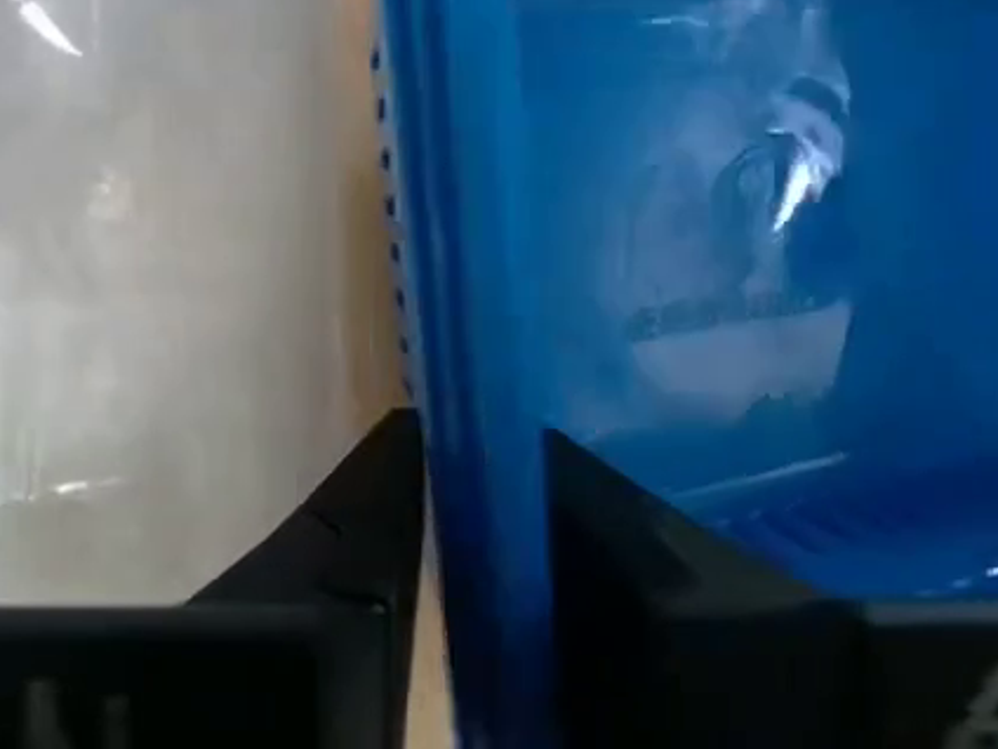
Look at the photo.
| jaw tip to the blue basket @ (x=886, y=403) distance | 13.7 cm. |
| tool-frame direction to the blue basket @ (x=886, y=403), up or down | Down. |
